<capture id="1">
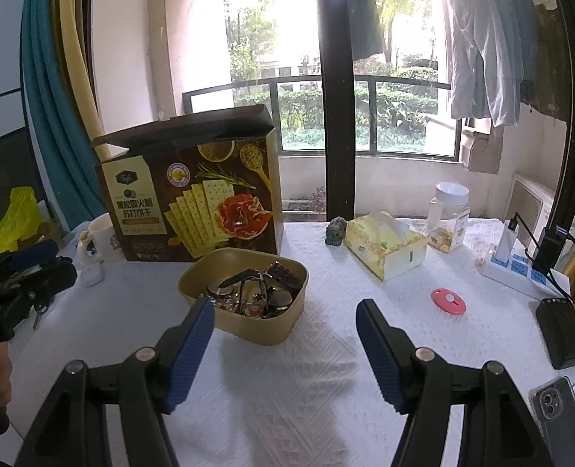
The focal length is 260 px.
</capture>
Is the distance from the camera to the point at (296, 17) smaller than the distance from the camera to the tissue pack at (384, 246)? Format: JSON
{"result": false}
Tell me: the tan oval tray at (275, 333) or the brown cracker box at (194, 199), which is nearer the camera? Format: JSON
{"result": "tan oval tray"}
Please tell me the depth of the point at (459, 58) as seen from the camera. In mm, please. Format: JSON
{"result_mm": 959}
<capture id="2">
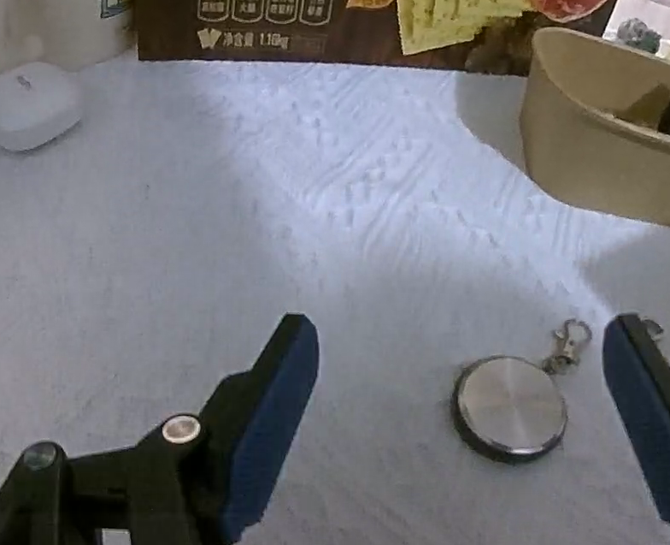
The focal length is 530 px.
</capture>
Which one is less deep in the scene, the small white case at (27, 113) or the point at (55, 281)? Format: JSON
{"result": "point at (55, 281)"}
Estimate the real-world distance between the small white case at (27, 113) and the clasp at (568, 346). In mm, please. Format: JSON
{"result_mm": 253}
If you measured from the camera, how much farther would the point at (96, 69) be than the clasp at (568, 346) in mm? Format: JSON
{"result_mm": 85}
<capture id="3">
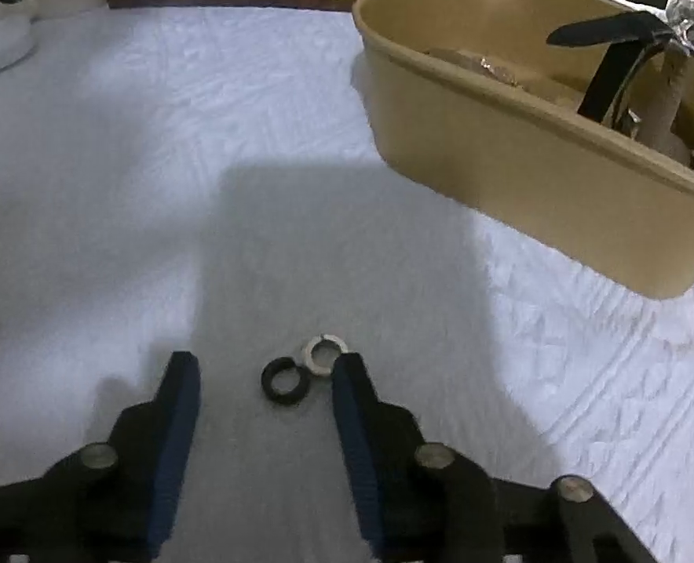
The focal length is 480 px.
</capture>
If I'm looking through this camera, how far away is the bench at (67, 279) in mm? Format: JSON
{"result_mm": 146}
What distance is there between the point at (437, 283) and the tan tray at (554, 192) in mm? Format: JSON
{"result_mm": 47}
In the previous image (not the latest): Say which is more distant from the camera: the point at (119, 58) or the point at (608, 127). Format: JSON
{"result": "point at (119, 58)"}
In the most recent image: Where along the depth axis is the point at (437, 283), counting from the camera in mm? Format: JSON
{"result_mm": 150}
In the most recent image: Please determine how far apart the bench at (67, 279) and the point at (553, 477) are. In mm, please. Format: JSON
{"result_mm": 165}
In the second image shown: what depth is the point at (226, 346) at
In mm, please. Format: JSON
{"result_mm": 171}
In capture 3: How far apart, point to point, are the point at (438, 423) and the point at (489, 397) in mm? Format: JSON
{"result_mm": 17}
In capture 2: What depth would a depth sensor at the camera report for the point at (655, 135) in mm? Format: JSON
{"result_mm": 196}
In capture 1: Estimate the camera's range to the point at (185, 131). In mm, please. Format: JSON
{"result_mm": 337}
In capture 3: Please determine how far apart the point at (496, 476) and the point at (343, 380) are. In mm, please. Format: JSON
{"result_mm": 50}
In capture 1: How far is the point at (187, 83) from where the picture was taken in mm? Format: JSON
{"result_mm": 1873}
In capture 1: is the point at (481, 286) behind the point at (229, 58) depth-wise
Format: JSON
{"result": false}
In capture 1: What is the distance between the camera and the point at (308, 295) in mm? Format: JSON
{"result_mm": 372}
